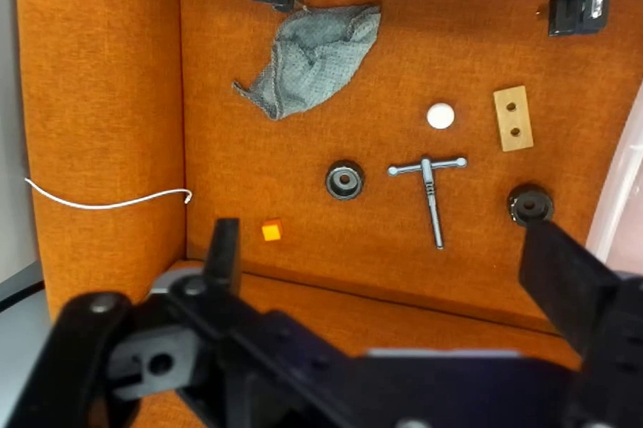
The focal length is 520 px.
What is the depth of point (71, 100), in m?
0.755
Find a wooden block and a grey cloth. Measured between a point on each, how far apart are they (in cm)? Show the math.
Wooden block: pixel (513, 118), depth ≈ 72.9 cm
Grey cloth: pixel (319, 59), depth ≈ 74.9 cm
Difference in the image plane ≈ 28.4 cm
Depth difference = 74.9 - 72.9 = 2.0 cm
Total distance = √(difference in the image plane² + depth difference²) = √(28.4² + 2.0²) = 28.5 cm
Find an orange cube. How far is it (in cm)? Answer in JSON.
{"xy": [272, 229], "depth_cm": 88.4}
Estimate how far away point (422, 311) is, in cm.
86.7
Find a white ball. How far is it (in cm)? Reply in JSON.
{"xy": [439, 117], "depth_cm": 73.7}
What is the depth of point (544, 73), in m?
0.711
